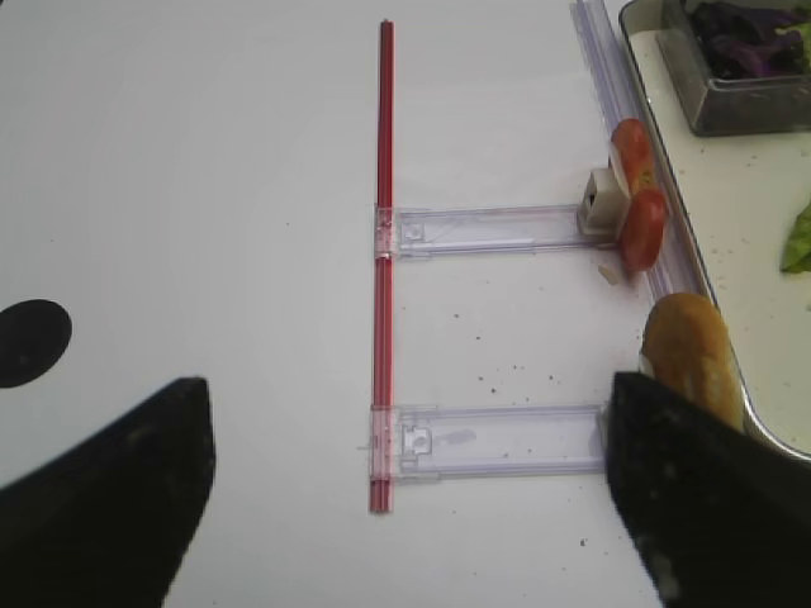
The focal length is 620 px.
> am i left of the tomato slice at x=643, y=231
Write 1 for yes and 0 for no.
1
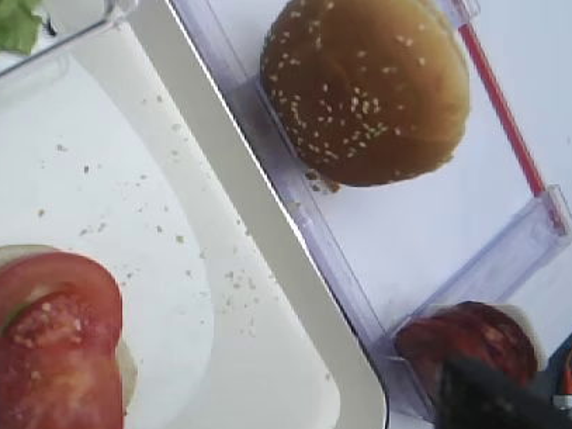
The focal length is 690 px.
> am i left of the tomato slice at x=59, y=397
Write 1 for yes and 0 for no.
0
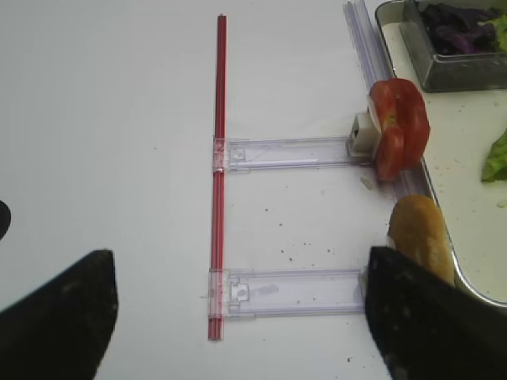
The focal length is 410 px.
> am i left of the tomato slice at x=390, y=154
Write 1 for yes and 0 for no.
1
